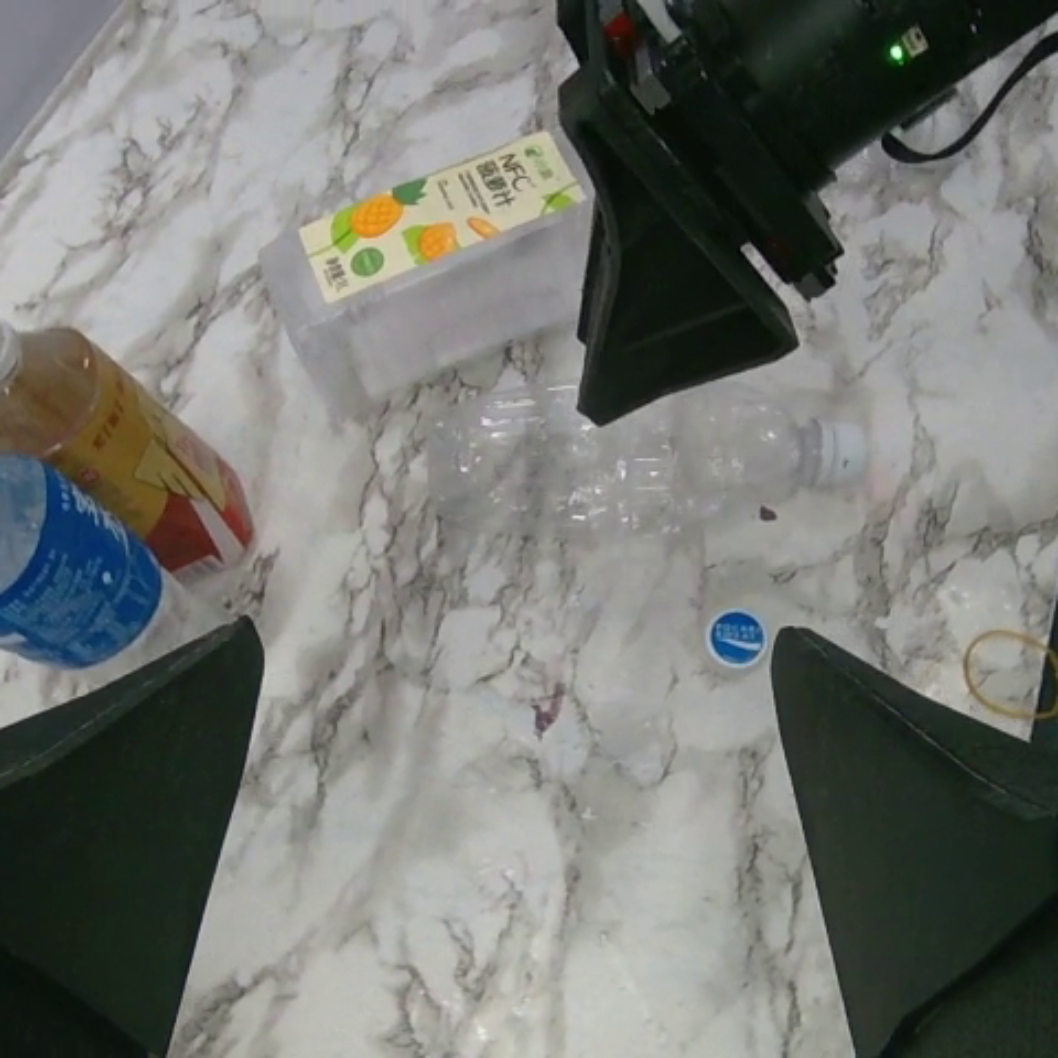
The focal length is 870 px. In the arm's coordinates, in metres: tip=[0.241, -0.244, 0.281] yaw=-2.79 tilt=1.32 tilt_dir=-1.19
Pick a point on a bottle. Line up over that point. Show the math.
Bottle: pixel (40, 395)
Going straight down, the gripper lands at: (608, 835)
Gap right in the picture ~ -0.202 m
Gap up in the picture ~ 0.143 m
Picture right, in the arm's axes = (cos(yaw), sin(yaw)) = (cos(-2.79), sin(-2.79)) = (-0.939, -0.344)
Picture up, in the arm's axes = (-sin(yaw), cos(yaw)) = (0.344, -0.939)
Move = gap right * picture right + gap up * picture up = -0.202 * (-0.939, -0.344) + 0.143 * (0.344, -0.939) = (0.239, -0.065) m
Target = tip + move = (0.241, -0.244) + (0.239, -0.065) = (0.480, -0.309) m
Length of the move = sqrt(0.239**2 + (-0.065)**2) = 0.248 m
Lined up already (within 0.02 m)? 0.248 >= 0.02, so no
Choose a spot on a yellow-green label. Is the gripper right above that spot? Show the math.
Yellow-green label: pixel (474, 199)
Going straight down, the gripper lands at: (608, 835)
Gap right in the picture ~ -0.052 m
Gap up in the picture ~ 0.292 m
Picture right, in the arm's axes = (cos(yaw), sin(yaw)) = (cos(-2.79), sin(-2.79)) = (-0.939, -0.344)
Picture up, in the arm's axes = (-sin(yaw), cos(yaw)) = (0.344, -0.939)
Move = gap right * picture right + gap up * picture up = -0.052 * (-0.939, -0.344) + 0.292 * (0.344, -0.939) = (0.149, -0.256) m
Target = tip + move = (0.241, -0.244) + (0.149, -0.256) = (0.390, -0.500) m
Length of the move = sqrt(0.149**2 + (-0.256)**2) = 0.296 m
Lined up (within 0.02 m)? 0.296 >= 0.02, so no
